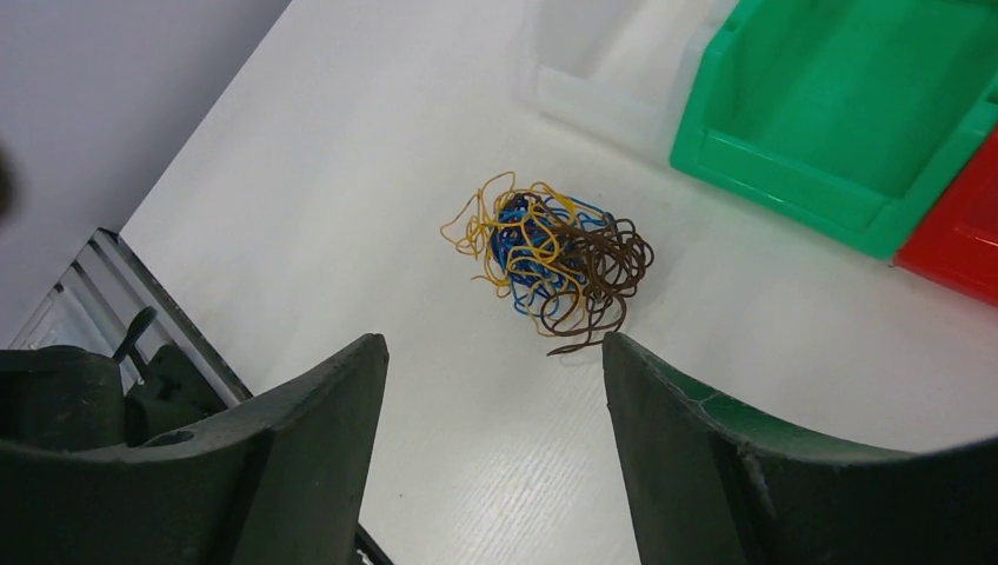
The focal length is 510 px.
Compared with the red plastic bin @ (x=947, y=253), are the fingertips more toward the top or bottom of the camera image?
bottom
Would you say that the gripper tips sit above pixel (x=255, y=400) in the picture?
yes
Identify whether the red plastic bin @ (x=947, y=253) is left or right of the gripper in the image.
right
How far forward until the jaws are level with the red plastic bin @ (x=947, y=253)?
0.070 metres
